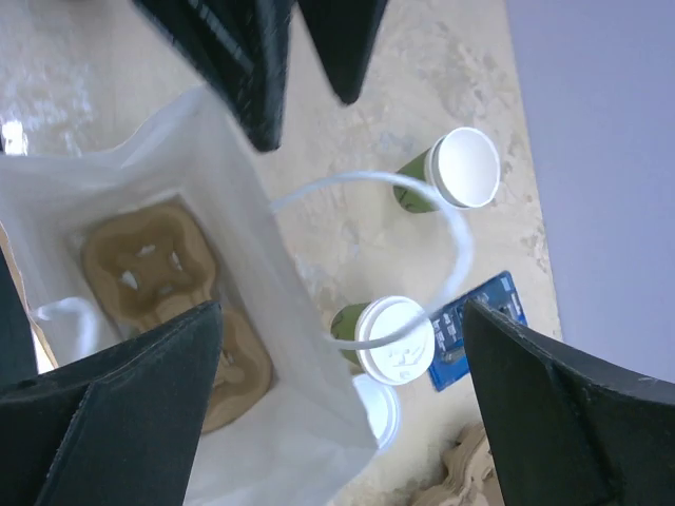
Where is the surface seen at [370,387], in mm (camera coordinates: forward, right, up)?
(505, 30, -156)

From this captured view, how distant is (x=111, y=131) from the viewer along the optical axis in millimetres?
423

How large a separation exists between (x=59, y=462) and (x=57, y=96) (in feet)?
1.51

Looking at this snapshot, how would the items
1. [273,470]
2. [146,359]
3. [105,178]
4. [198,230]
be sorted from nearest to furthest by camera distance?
[146,359] < [105,178] < [273,470] < [198,230]

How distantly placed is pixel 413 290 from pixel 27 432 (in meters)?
0.53

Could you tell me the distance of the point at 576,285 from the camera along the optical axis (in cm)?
65.0

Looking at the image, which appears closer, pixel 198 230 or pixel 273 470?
pixel 273 470

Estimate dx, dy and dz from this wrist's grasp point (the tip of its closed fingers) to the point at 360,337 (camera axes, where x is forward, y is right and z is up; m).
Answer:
(0.252, 0.015, -0.058)

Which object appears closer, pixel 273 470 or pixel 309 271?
pixel 273 470

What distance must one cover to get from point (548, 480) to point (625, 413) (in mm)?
33

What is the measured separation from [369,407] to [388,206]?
0.26m

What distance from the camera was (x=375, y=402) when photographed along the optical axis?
1.662 ft

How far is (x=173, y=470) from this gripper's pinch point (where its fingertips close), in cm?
7.1

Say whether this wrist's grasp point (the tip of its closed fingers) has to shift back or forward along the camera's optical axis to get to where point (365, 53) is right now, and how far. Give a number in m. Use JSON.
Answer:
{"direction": "forward", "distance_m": 0.052}

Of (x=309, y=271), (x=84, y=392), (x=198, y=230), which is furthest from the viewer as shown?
(x=309, y=271)

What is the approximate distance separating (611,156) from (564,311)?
25.0 cm

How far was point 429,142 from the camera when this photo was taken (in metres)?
0.60

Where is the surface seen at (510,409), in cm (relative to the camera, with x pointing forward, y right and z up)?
(10.5, 4.2, -3.8)

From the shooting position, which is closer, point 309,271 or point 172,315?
point 172,315

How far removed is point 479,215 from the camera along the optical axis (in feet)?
2.05

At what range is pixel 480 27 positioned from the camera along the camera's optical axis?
0.66m

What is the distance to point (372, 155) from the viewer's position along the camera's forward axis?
21.77 inches

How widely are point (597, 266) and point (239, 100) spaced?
0.62m

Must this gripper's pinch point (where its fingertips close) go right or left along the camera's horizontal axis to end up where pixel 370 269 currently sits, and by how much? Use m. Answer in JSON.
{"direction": "right", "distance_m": 0.033}

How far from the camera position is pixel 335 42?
0.21 meters

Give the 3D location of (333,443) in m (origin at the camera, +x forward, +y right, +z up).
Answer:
(0.258, -0.008, -0.115)

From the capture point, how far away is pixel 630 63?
536 millimetres
